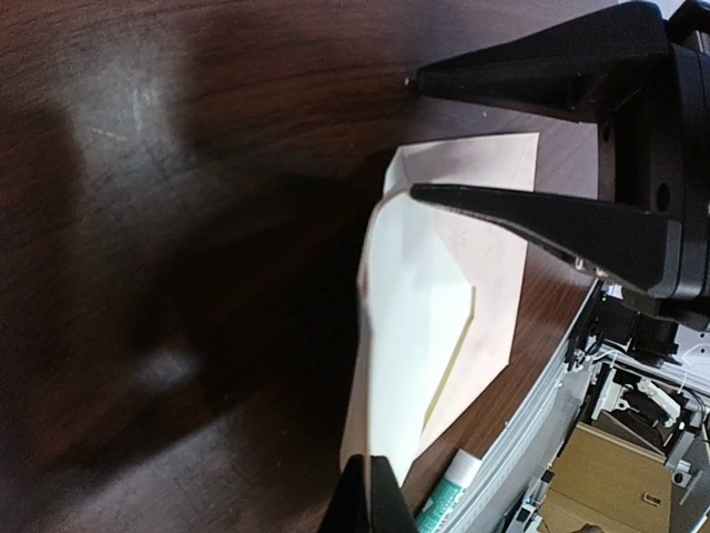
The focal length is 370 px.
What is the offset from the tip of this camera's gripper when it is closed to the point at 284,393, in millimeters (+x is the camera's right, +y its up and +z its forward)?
(-27, 16, 20)

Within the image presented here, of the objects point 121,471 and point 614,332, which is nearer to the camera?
point 121,471

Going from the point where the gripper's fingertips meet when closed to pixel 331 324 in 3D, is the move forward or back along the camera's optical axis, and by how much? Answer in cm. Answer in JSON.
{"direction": "forward", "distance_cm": 2.6}

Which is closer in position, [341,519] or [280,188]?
[341,519]

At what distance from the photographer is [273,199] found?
0.093 m

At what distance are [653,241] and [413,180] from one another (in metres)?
0.082

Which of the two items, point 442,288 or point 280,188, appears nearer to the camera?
point 280,188

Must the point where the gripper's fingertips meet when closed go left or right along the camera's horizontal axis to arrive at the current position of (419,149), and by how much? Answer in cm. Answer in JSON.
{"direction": "right", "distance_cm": 1.9}

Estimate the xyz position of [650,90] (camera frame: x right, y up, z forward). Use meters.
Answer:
(0.085, 0.056, 0.079)

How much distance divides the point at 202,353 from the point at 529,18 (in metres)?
0.228

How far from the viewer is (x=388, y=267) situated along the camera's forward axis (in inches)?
5.06

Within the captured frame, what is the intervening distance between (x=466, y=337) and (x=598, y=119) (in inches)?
4.90

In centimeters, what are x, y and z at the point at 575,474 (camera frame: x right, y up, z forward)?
(150.8, -140.8, 213.3)

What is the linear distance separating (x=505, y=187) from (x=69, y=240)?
184 millimetres

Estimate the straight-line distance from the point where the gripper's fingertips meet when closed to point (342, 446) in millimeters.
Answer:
45

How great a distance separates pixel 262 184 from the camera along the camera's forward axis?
89 millimetres

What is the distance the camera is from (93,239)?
0.064 metres

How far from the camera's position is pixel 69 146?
5.5 centimetres

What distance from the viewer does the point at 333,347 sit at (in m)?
0.123

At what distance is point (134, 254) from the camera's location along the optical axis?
0.071m

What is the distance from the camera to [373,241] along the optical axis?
0.396 ft

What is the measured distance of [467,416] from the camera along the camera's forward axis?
23.1cm

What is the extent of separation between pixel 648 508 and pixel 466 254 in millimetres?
2901

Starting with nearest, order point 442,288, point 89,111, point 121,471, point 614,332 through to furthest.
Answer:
point 89,111 < point 121,471 < point 442,288 < point 614,332

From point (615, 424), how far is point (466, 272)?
3.102 metres

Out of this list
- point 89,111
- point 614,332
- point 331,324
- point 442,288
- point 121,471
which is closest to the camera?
point 89,111

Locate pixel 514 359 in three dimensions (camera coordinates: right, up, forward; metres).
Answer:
(0.115, -0.062, 0.268)
